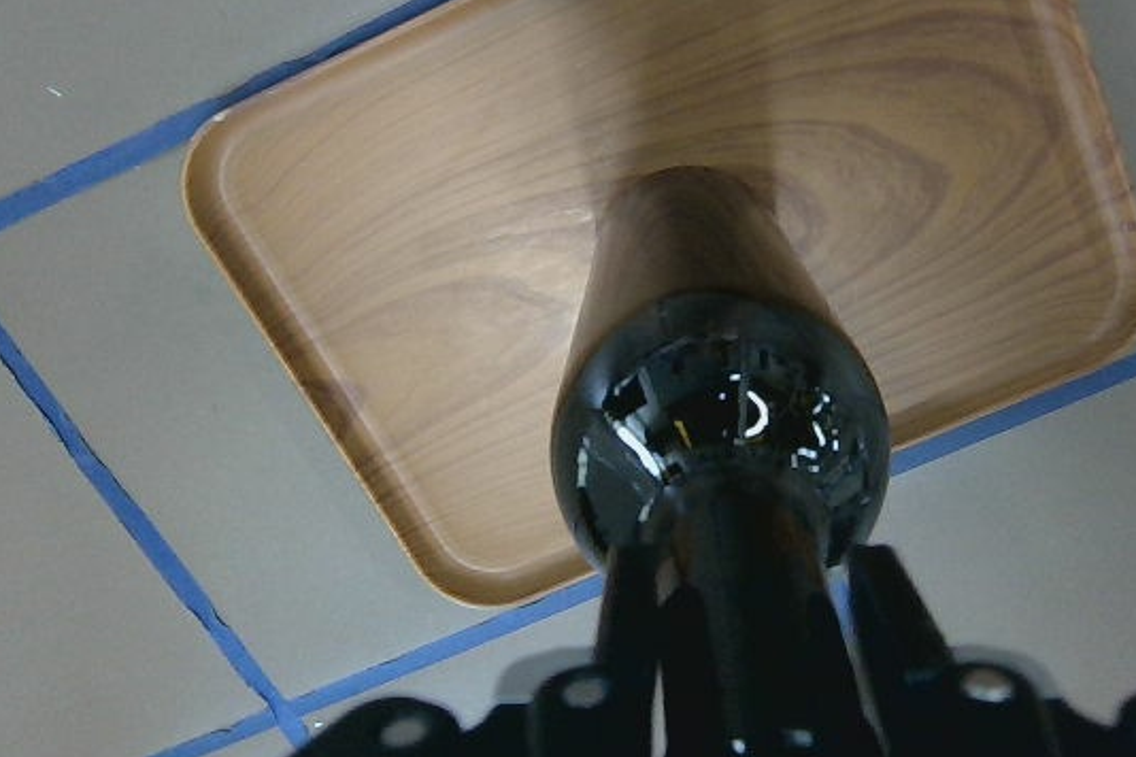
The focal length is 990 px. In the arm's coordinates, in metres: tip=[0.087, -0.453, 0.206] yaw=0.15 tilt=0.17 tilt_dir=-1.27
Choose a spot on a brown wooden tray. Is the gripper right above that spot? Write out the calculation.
Brown wooden tray: at (837, 22)
Where the gripper would land: (697, 248)
Offset right in the picture ≈ 0.049 m
Offset up in the picture ≈ 0.082 m
Picture right, in the arm's axes = (cos(yaw), sin(yaw)) = (cos(0.15), sin(0.15)) = (0.989, 0.149)
Picture up, in the arm's axes = (-sin(yaw), cos(yaw)) = (-0.149, 0.989)
Move = offset right · picture right + offset up · picture up = 0.049 · (0.989, 0.149) + 0.082 · (-0.149, 0.989) = (0.036, 0.088) m
New position = tip + move = (0.087, -0.453) + (0.036, 0.088) = (0.123, -0.365) m
Distance to move = √(0.036² + 0.088²) = 0.095 m
Lined up (within 0.02 m)? 0.095 ≥ 0.02, so no
